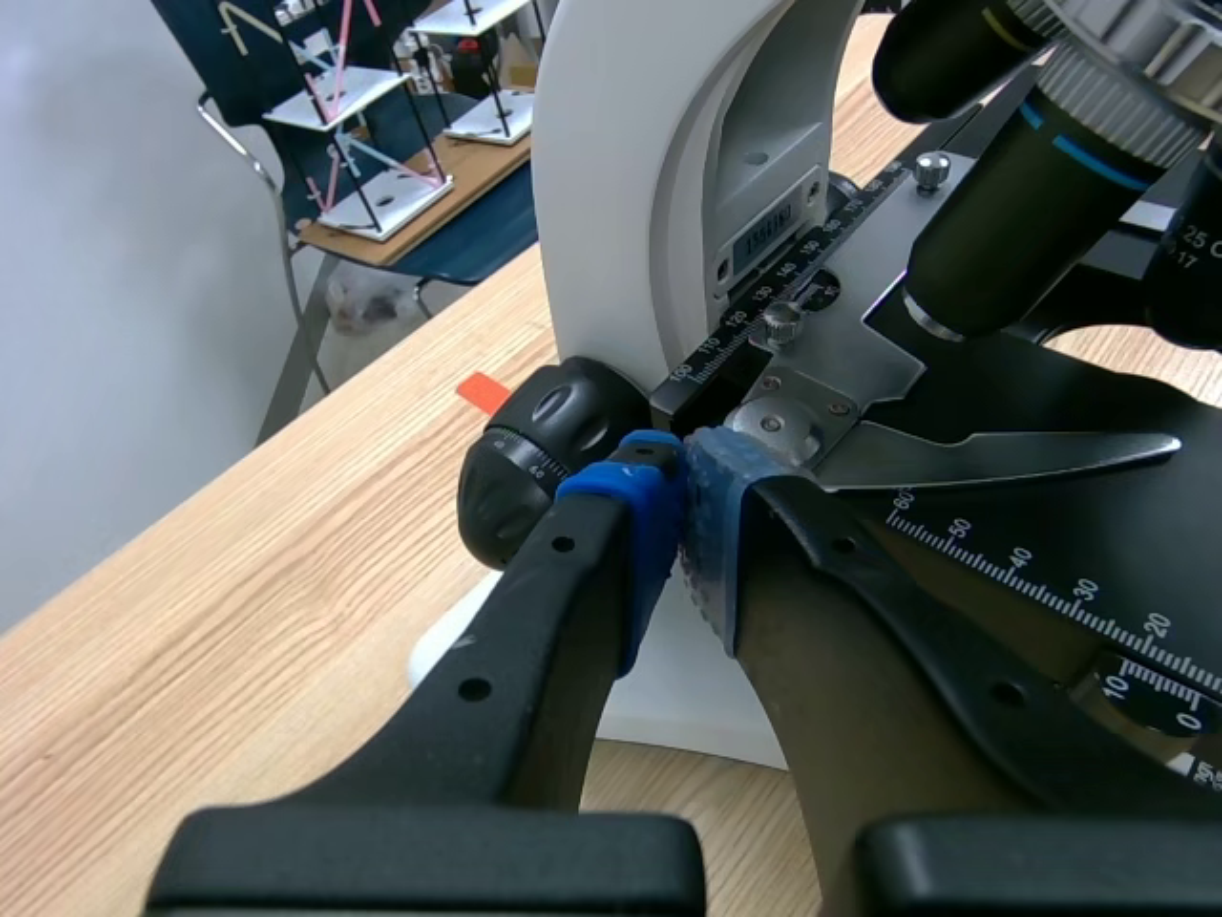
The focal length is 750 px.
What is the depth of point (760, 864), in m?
0.260
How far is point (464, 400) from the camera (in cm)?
43.1
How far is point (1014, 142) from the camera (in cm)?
10.9
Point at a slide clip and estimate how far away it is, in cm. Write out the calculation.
Position in the image: (955, 457)
Edges: (823, 457), (1180, 445)
Span in the image = √((1180 - 823)² + (457 - 445)²) = 357 px
Physical span ≈ 5.8 cm
Distance = focal length · physical span / span in the image = 750 · 5.8 / 357 = 12.2 cm
